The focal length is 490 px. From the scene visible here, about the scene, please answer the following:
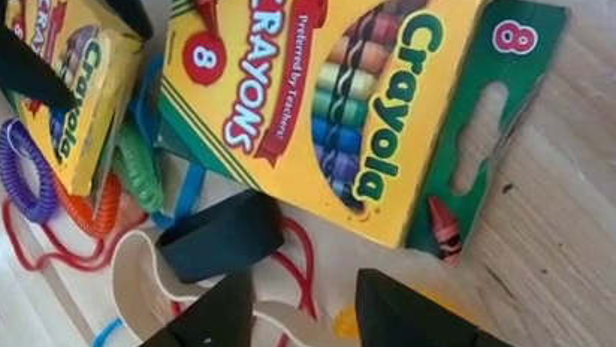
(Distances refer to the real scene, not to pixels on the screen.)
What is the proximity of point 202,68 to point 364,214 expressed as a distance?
7.2cm

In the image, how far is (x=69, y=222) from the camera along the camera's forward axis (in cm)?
23.9

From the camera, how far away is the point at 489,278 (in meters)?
0.14

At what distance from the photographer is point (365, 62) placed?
135 millimetres

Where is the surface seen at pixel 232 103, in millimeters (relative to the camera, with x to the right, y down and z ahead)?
(-25, -22, 156)

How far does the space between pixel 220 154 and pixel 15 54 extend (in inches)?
2.79

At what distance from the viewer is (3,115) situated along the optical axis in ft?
0.84

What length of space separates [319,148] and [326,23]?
35 millimetres

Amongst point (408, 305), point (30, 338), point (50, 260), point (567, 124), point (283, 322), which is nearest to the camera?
point (408, 305)

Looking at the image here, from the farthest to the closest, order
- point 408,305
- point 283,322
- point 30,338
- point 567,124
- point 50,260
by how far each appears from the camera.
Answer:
point 30,338 → point 50,260 → point 283,322 → point 567,124 → point 408,305

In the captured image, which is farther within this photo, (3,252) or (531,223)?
(3,252)

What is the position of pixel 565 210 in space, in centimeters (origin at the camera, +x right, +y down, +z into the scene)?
(6.4, 0.9, 12.7)

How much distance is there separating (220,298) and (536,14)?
0.10 metres

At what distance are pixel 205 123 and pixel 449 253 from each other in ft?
0.28

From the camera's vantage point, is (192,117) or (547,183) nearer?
(547,183)

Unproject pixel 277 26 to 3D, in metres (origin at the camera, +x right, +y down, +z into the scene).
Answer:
(-0.009, -0.043, 0.146)

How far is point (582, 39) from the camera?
121mm

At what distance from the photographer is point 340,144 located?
0.462 feet

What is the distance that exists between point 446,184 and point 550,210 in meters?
0.03

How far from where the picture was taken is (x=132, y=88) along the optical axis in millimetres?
182

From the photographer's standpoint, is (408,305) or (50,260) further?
(50,260)

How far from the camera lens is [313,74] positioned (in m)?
0.14

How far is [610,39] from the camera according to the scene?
0.12 metres
